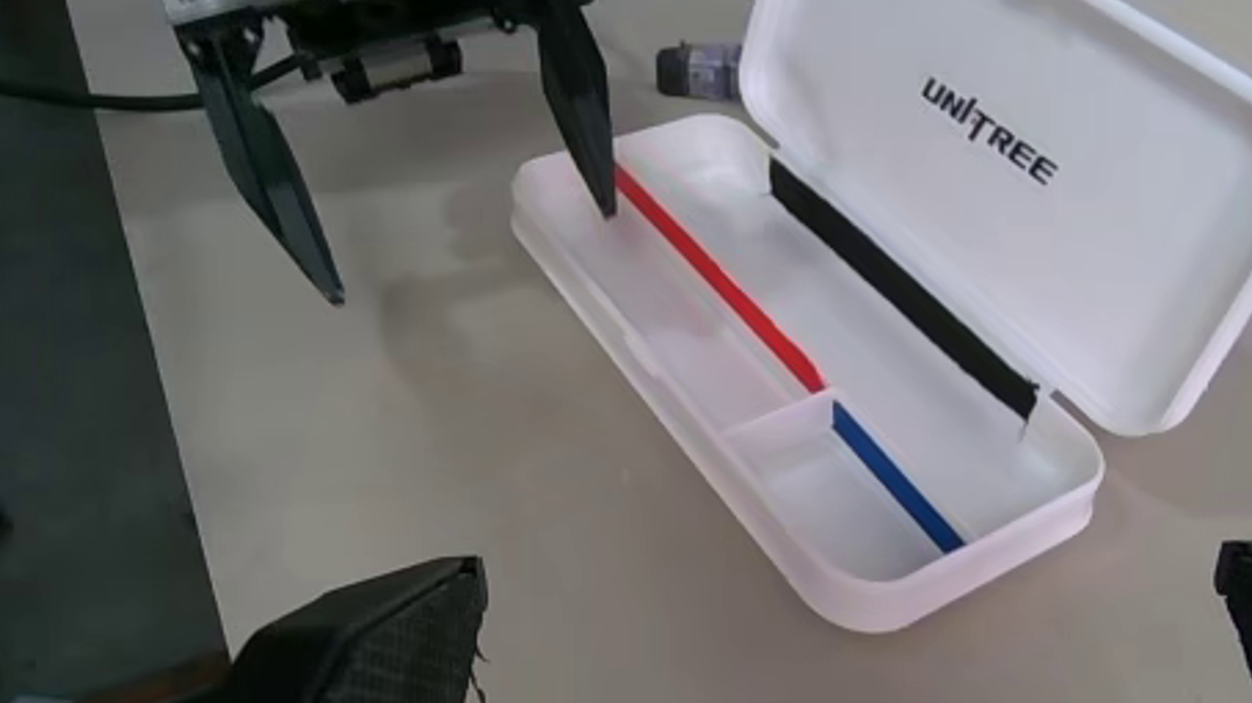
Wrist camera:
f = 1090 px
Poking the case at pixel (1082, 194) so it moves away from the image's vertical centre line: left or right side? Left
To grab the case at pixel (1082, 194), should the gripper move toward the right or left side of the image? Right
